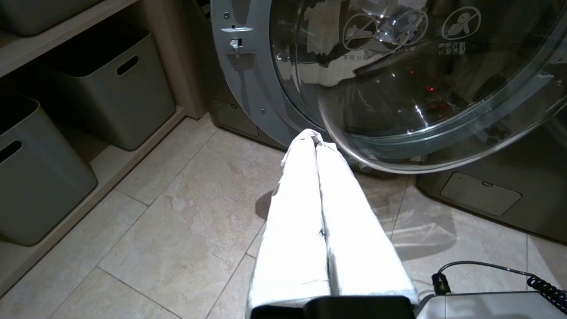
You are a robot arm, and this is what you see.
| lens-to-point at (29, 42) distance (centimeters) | 69 |
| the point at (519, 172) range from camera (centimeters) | 73 |
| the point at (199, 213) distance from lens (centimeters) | 96 |
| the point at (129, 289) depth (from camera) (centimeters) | 82 |
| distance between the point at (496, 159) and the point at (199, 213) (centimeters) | 83 |
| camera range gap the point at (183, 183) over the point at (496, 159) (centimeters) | 30 |
